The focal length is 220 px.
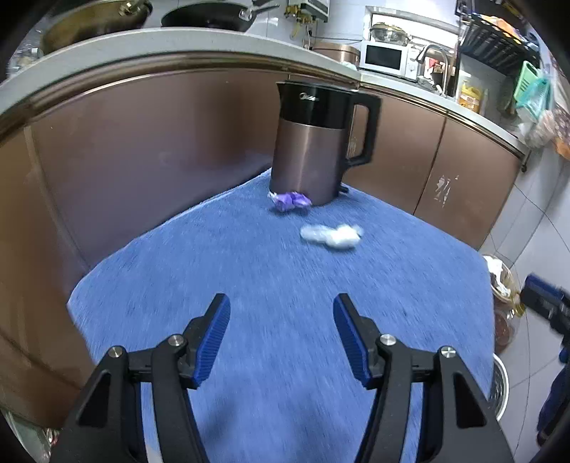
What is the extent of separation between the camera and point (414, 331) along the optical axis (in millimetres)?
227

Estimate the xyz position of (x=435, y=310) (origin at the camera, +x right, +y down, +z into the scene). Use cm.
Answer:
(22.5, 10.3, 25.1)

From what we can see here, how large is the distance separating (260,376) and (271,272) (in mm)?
142

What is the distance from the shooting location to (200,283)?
271 millimetres

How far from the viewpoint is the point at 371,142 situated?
0.373 meters

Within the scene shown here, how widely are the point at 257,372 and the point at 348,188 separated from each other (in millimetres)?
405

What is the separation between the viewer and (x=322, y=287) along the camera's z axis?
0.923 ft

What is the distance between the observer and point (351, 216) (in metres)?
0.416

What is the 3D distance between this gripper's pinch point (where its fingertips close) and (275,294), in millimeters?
143

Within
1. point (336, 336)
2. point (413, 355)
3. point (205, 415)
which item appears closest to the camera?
point (413, 355)

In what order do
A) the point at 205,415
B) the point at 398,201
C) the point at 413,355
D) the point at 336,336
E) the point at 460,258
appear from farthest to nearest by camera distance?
1. the point at 398,201
2. the point at 460,258
3. the point at 336,336
4. the point at 205,415
5. the point at 413,355

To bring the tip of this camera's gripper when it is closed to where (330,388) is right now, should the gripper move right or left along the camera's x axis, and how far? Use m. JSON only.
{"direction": "right", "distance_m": 0.049}

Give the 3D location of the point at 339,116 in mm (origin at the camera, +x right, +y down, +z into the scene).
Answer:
(103, -220, 337)

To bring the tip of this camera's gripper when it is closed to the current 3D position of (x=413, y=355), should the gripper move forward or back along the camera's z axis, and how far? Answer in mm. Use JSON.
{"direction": "back", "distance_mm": 63}

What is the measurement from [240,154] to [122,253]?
32.2 cm

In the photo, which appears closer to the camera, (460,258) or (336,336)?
(336,336)

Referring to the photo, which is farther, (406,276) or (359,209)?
(359,209)

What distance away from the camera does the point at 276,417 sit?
0.512 ft

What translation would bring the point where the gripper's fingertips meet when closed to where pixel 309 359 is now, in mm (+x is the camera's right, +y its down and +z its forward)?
(30, 92, 75)

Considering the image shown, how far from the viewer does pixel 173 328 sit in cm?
21.7

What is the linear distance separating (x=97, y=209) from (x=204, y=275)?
202mm

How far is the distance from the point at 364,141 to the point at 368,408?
1.414 ft

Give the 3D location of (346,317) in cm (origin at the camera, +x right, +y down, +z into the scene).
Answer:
(3.0, 3.6, 9.4)

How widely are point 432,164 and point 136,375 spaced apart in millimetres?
1155

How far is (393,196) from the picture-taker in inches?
40.51

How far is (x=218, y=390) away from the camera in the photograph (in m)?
0.172

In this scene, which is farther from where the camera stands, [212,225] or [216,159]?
[216,159]
